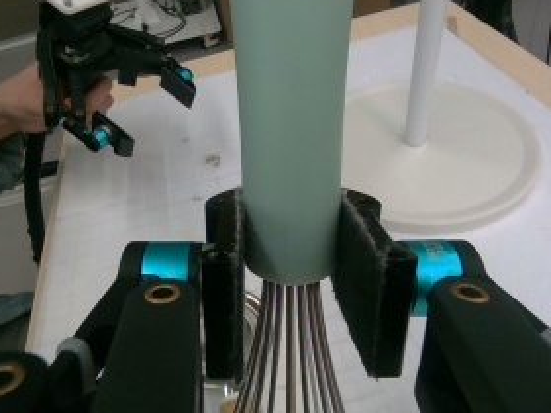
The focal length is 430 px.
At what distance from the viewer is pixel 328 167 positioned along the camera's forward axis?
0.091 m

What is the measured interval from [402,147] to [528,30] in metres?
1.801

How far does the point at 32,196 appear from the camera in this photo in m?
0.500

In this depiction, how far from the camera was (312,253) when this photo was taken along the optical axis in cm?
9.6

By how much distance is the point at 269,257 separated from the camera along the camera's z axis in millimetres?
97

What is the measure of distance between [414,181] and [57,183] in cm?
36.8

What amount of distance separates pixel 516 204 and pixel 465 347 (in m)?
0.331

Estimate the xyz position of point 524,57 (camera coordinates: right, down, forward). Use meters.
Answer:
(0.297, -0.179, 0.531)

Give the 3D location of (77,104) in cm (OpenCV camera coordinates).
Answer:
(-15.7, -8.1, 32.7)

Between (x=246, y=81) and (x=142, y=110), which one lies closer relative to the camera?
(x=246, y=81)

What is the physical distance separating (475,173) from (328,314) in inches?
7.05

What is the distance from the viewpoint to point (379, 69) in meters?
0.524

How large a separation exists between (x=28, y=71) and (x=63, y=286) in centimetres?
20.0

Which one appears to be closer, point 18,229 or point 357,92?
point 357,92

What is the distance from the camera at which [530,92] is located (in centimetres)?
45.6

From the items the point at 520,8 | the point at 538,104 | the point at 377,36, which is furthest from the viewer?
the point at 520,8

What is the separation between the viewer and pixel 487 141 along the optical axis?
0.396 m

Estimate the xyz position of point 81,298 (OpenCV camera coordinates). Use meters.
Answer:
(-0.162, 0.077, 0.344)

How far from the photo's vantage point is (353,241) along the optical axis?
0.091 m

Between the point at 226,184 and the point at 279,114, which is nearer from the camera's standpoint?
the point at 279,114

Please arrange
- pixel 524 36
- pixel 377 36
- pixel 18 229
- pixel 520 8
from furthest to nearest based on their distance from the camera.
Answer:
1. pixel 520 8
2. pixel 524 36
3. pixel 18 229
4. pixel 377 36

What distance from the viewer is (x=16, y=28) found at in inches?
90.99
